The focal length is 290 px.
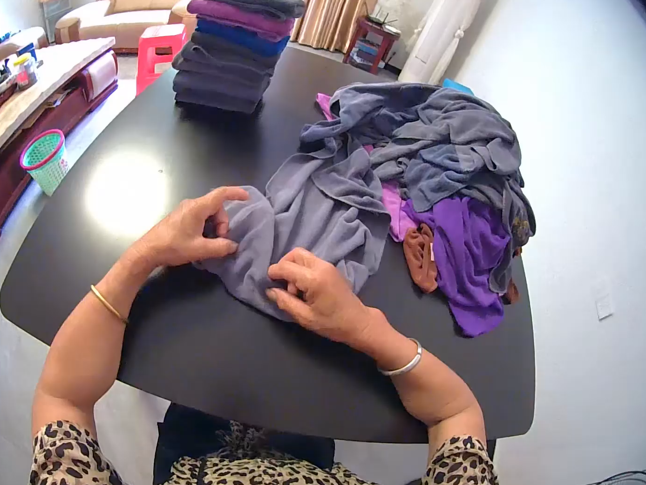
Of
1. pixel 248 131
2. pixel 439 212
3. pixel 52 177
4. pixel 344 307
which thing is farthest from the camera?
pixel 52 177

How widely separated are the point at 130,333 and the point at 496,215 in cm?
58.9

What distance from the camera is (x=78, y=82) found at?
1.009 m

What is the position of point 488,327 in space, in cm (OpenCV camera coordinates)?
(30.7, 14.4, 44.1)

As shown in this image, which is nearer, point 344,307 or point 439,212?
point 344,307

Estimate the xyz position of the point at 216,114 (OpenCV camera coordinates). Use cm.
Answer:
(-24.7, -32.1, 61.5)

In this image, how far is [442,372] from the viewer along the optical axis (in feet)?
0.963

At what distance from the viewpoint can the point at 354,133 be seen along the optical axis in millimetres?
551

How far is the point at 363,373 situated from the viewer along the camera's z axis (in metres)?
0.333

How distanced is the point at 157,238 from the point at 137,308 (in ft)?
0.363

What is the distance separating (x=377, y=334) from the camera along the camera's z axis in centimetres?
29.4

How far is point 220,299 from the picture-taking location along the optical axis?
33.6cm

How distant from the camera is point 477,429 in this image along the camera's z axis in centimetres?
25.7

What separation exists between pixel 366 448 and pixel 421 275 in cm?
79.8

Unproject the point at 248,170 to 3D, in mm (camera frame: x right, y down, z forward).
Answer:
(-199, -201, 751)

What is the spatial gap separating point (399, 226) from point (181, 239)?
0.354 metres

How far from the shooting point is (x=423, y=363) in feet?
0.983

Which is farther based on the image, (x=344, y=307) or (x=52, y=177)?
(x=52, y=177)

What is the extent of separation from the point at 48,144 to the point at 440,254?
1.669m

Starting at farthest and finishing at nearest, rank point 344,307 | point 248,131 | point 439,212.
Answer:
point 248,131 > point 439,212 > point 344,307

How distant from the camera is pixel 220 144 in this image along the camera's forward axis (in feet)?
2.205

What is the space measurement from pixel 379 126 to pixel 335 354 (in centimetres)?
45.2
